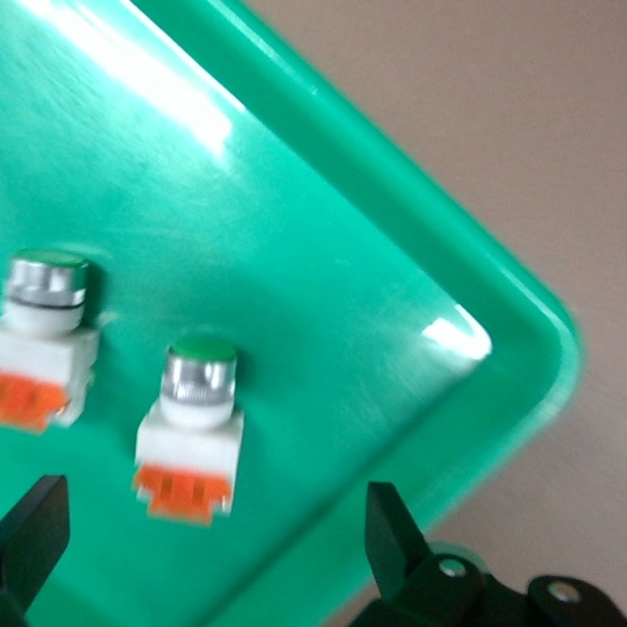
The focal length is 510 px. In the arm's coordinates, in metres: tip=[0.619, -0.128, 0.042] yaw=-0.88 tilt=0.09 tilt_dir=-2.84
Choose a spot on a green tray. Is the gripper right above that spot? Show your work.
Green tray: pixel (376, 261)
Where the gripper would land: (223, 479)
Offset right in the picture: about 0.059 m
Offset up in the picture: about 0.076 m
Picture right, in the arm's axes = (cos(yaw), sin(yaw)) = (cos(-0.88), sin(-0.88)) = (0.637, -0.771)
Picture up, in the arm's axes = (-sin(yaw), cos(yaw)) = (0.771, 0.637)
Move = offset right * picture right + offset up * picture up = 0.059 * (0.637, -0.771) + 0.076 * (0.771, 0.637) = (0.096, 0.003) m
Target = tip + move = (0.619, -0.128) + (0.096, 0.003) = (0.715, -0.125) m
Distance to move = sqrt(0.096^2 + 0.003^2) = 0.096 m
Lined up (within 0.02 m)? 0.096 >= 0.02, so no
